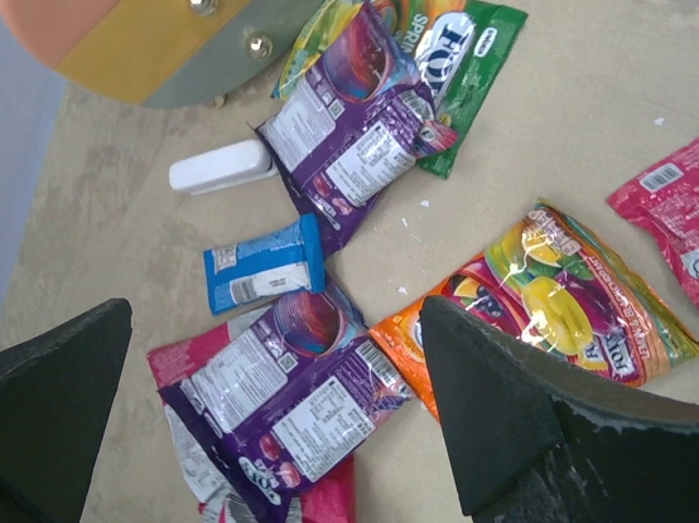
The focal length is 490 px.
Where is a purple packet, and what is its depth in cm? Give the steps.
Location: (288, 400)
Endpoints: (213, 462), (369, 340)
Span in pixels = sqrt((369 - 213)**2 + (462 - 340)**2) = 198 px
Real span ~ 14.7 cm
Distance from the camera = focal length * real span / span in pixels = 490 * 14.7 / 198 = 36.4 cm
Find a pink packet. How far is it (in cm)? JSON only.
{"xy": [657, 201], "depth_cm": 31.7}
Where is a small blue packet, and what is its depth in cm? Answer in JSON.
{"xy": [276, 264], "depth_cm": 40.7}
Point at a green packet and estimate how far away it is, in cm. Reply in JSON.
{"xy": [459, 38], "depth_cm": 37.7}
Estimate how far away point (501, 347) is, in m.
0.10
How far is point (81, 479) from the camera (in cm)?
11.3
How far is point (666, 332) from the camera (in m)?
0.29
